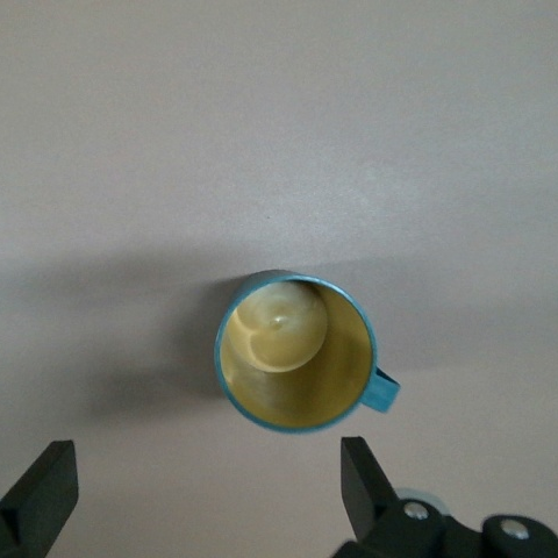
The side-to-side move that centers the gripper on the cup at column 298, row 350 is 5 cm right.
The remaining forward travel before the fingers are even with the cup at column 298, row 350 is 16 cm.
